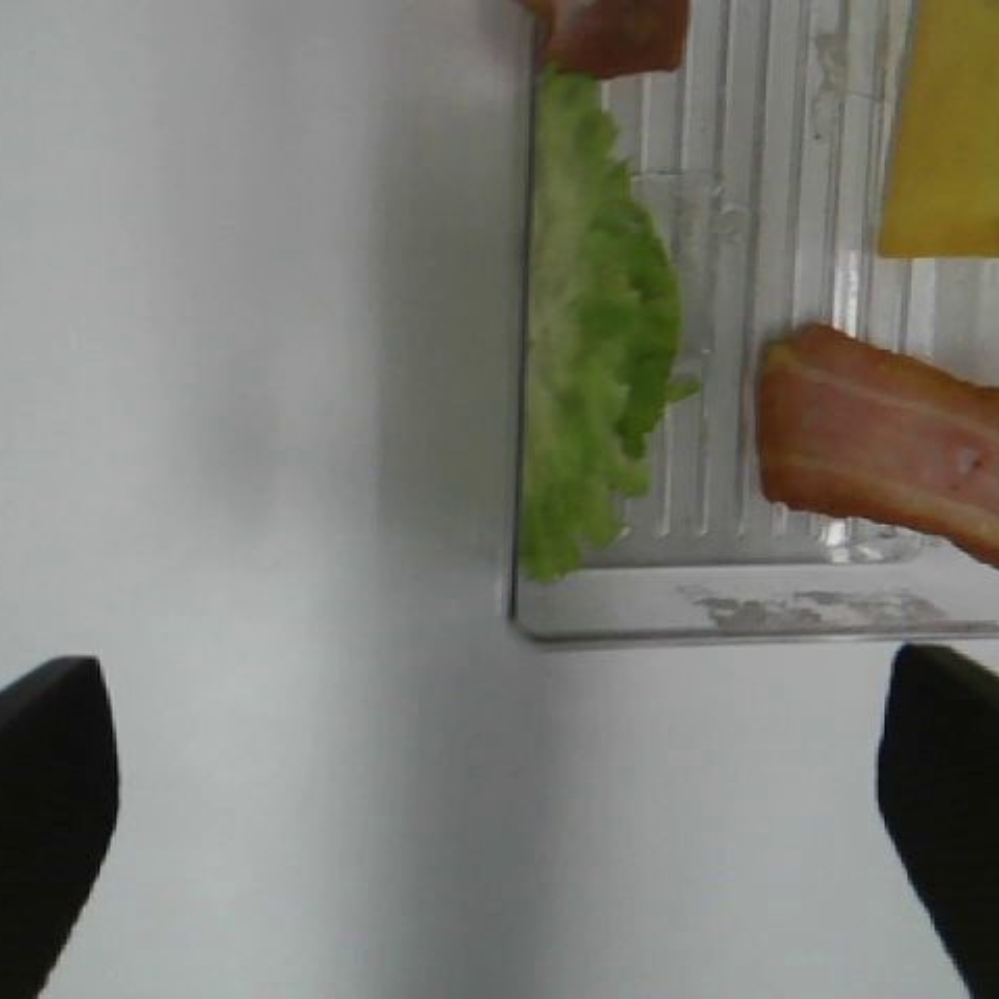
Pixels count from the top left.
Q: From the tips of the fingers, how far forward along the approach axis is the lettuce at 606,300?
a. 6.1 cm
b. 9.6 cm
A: b.
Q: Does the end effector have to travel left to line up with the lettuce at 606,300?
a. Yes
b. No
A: b.
